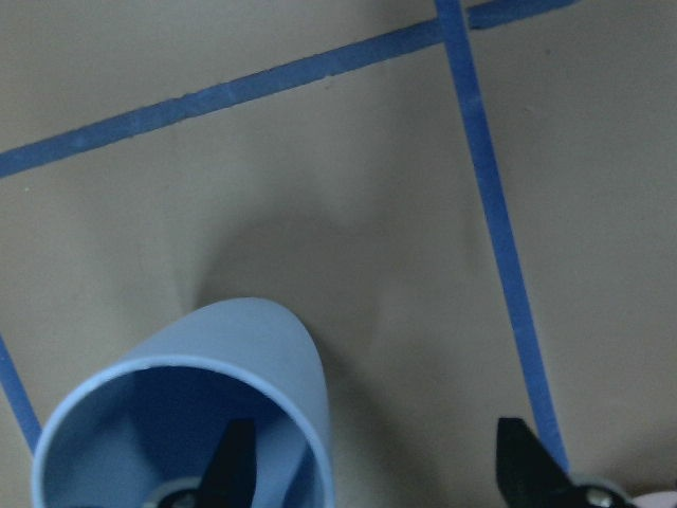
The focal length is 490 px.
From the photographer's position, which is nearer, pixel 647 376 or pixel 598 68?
pixel 598 68

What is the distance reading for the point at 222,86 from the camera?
0.204 m

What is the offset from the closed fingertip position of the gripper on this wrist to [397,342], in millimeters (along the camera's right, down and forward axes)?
(13, -18, 64)

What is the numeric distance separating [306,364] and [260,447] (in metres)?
0.068

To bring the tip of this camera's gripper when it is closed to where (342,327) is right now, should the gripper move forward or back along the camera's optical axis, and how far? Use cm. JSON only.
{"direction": "forward", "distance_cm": 6.2}

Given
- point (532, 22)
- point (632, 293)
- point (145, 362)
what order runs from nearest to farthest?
1. point (145, 362)
2. point (532, 22)
3. point (632, 293)

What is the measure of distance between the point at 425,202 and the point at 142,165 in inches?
4.84

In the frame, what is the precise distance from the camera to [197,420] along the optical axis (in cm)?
20.3

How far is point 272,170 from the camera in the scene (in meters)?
0.210

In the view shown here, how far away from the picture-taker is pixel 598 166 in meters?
0.209

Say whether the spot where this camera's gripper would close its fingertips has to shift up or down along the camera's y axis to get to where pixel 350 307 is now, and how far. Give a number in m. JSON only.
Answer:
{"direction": "up", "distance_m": 0.034}

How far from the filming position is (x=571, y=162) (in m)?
0.209

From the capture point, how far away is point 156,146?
20.8 centimetres

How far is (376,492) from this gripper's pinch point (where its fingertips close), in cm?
9.7

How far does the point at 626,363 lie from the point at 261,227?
0.178 meters

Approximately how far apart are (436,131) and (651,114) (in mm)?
90

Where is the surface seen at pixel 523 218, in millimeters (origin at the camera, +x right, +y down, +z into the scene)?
(78, -15, 213)

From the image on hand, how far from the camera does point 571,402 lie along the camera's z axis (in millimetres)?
229

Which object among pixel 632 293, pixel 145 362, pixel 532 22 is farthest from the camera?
pixel 632 293

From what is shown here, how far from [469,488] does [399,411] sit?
0.054m

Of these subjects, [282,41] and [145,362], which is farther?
[282,41]

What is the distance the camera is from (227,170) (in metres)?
0.210

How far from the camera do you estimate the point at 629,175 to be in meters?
0.210

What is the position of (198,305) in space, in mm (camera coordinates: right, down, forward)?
(-66, 24, 221)

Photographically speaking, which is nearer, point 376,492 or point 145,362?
point 145,362

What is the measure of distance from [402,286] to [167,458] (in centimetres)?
11.6

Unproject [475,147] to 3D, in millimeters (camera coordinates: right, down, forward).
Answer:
(56, -45, 208)
